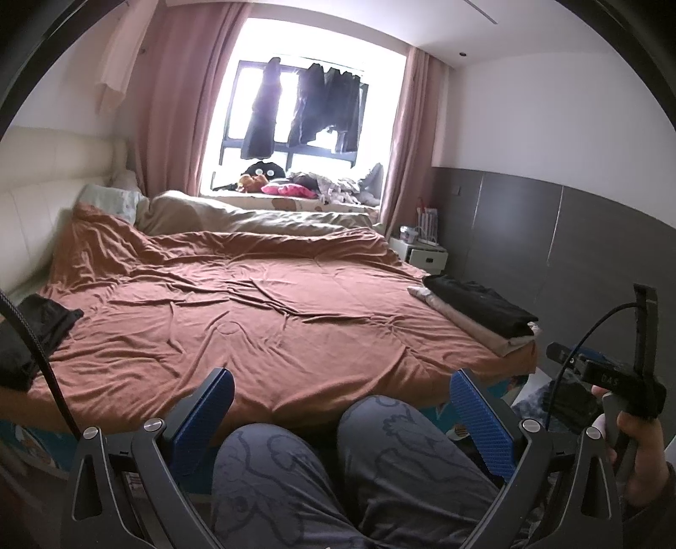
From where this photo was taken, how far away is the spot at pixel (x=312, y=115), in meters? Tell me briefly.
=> Measured from the camera, the spot at pixel (x=312, y=115) is 1.978 m away.
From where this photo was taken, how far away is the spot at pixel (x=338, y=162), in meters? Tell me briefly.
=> Measured from the camera, the spot at pixel (x=338, y=162) is 2.465 m away.
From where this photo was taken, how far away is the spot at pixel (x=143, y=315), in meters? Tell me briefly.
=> Measured from the camera, the spot at pixel (x=143, y=315) is 0.521 m away.
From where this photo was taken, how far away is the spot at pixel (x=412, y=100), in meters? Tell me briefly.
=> Measured from the camera, the spot at pixel (x=412, y=100) is 1.724 m away.
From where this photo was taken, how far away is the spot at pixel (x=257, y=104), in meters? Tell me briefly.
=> Measured from the camera, the spot at pixel (x=257, y=104) is 1.763 m away.
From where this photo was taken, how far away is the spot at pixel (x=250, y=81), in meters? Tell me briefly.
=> Measured from the camera, the spot at pixel (x=250, y=81) is 1.783 m away.
